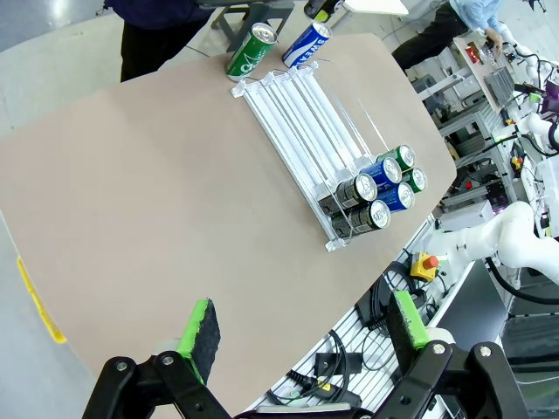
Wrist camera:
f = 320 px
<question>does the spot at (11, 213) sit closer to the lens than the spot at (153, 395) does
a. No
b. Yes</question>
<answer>a</answer>
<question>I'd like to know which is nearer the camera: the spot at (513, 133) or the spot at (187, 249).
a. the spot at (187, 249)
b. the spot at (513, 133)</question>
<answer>a</answer>
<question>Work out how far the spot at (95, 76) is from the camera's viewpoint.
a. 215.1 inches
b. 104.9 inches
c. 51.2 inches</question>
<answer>c</answer>
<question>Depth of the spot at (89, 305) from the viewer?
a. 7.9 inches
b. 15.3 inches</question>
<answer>b</answer>
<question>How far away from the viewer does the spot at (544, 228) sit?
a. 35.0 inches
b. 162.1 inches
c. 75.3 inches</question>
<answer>c</answer>
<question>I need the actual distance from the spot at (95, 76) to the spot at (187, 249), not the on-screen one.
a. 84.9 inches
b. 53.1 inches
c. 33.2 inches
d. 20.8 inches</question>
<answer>b</answer>
